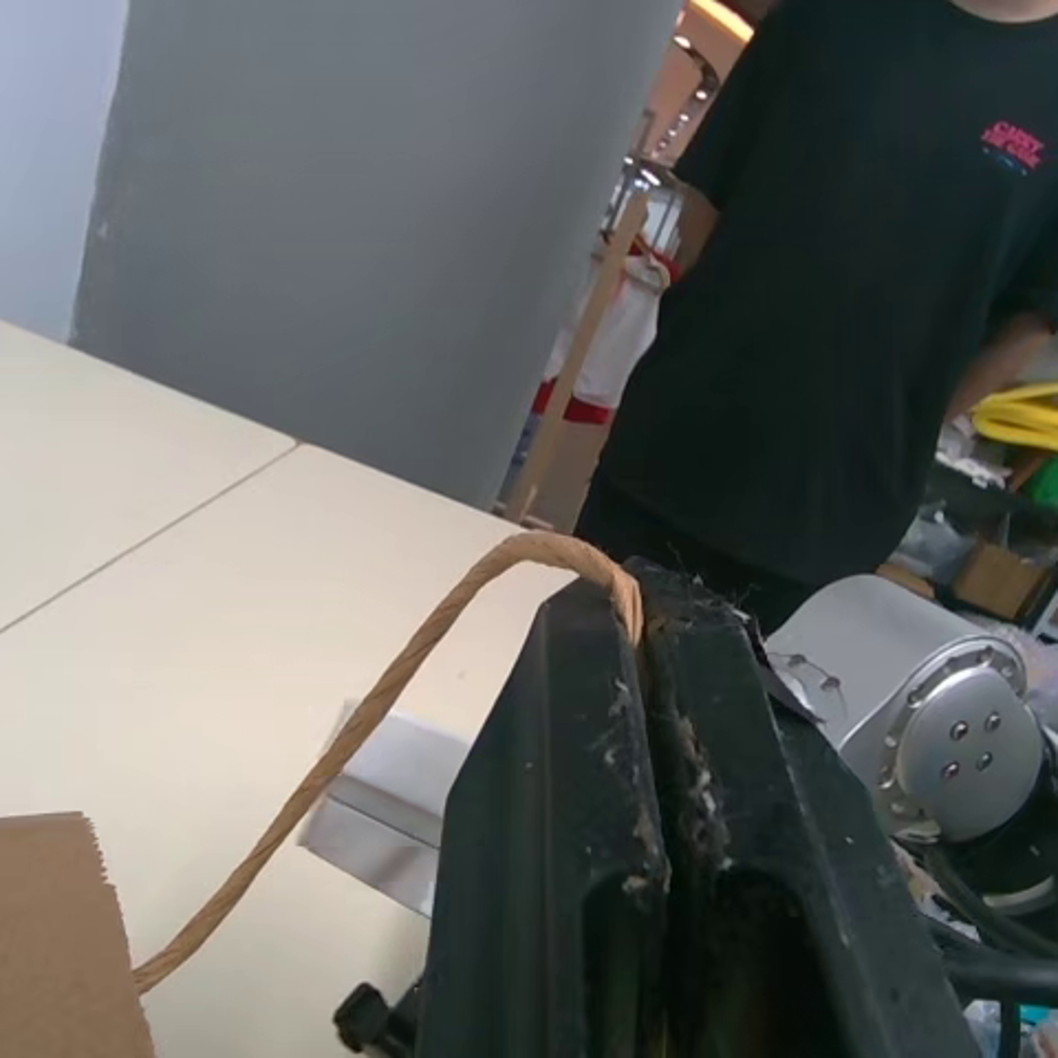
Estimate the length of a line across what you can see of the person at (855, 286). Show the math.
Actual size: about 39.6 cm
Edge pixels: (685, 199), (1017, 369)
Size in pixels = sqrt((1017 - 685)^2 + (369 - 199)^2) = 373 px
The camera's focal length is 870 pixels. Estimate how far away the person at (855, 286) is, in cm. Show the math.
Distance = focal length * actual size / size in pixels = 870 * 39.6 / 373 = 92.4 cm
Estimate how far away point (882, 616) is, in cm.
23.6
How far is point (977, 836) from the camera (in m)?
0.244
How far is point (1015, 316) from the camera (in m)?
0.899
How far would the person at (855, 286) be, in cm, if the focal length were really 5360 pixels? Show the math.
Distance = focal length * actual size / size in pixels = 5360 * 39.6 / 373 = 569.1 cm
